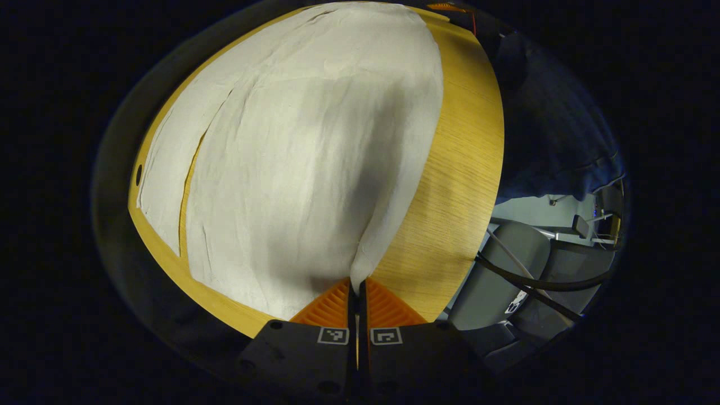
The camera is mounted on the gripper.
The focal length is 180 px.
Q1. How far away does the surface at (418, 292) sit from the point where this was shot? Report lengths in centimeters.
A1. Close to 12.2 centimeters.

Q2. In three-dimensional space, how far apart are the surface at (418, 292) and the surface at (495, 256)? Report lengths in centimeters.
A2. It comes to 39.4 centimeters.

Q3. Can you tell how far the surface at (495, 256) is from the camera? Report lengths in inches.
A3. It's roughly 14.0 inches from the lens.

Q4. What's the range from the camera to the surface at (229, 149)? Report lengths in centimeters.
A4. It's about 12.0 centimeters away.

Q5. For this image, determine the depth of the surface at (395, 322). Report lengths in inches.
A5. The depth is 3.0 inches.

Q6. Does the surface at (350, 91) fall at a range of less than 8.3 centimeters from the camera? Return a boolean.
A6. false

